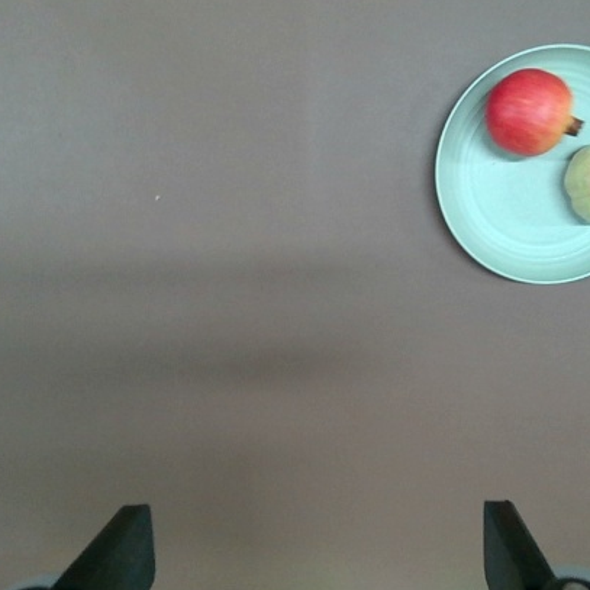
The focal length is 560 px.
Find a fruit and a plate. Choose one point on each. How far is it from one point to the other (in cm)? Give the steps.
Fruit: at (528, 115), depth ≈ 48.5 cm
Plate: at (505, 206), depth ≈ 56.8 cm
Difference in the image plane ≈ 6.5 cm
Depth difference = 56.8 − 48.5 = 8.3 cm
Distance = √(difference in the image plane² + depth difference²) = √(6.5² + 8.3²) = 10.5 cm
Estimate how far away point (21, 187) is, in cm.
59.9
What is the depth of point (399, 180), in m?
0.575
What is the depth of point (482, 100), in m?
0.544
